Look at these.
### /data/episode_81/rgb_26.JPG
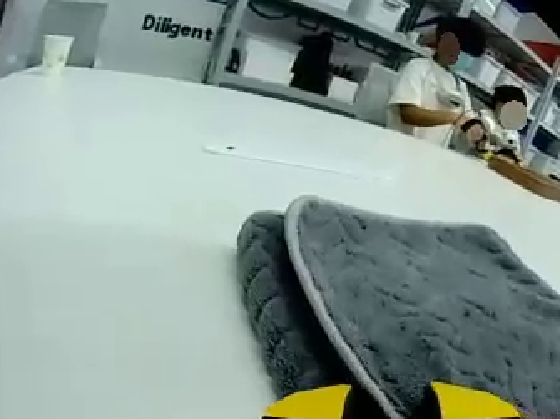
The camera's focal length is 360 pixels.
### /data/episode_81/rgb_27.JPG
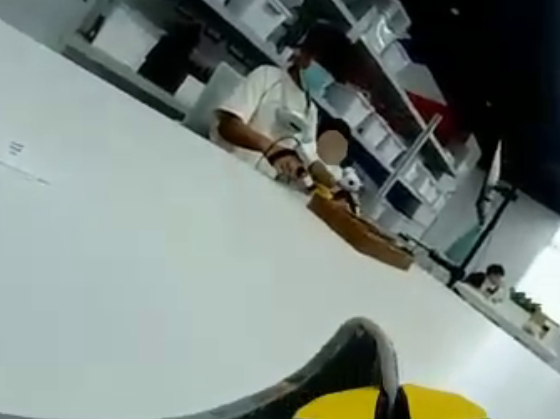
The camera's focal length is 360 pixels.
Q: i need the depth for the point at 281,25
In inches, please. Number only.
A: 98.5
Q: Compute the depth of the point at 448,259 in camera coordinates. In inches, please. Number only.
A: 66.8
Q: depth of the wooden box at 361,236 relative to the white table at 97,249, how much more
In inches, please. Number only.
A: 27.3
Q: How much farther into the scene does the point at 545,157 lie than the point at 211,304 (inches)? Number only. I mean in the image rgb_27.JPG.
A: 133.0
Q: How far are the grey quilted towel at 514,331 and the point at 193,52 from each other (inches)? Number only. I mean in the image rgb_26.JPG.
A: 102.5
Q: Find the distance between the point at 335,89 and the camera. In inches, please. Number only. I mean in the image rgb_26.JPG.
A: 95.6
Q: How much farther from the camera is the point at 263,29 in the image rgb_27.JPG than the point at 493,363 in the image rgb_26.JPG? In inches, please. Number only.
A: 70.0
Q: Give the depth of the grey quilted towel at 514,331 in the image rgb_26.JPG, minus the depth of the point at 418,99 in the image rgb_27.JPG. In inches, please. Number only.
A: -147.3
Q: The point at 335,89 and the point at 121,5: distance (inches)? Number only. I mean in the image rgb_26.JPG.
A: 66.8
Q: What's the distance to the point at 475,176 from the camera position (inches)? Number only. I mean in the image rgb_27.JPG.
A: 196.6
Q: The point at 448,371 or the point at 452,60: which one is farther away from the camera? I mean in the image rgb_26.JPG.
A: point at 452,60
